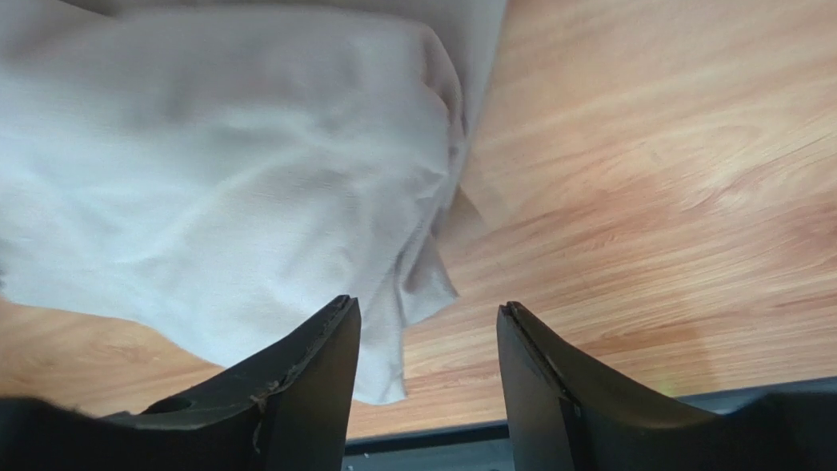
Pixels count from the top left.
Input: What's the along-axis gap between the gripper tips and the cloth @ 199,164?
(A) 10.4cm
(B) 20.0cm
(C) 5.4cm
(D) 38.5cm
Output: (C)
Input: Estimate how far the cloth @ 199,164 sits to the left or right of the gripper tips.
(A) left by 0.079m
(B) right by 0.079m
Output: (A)
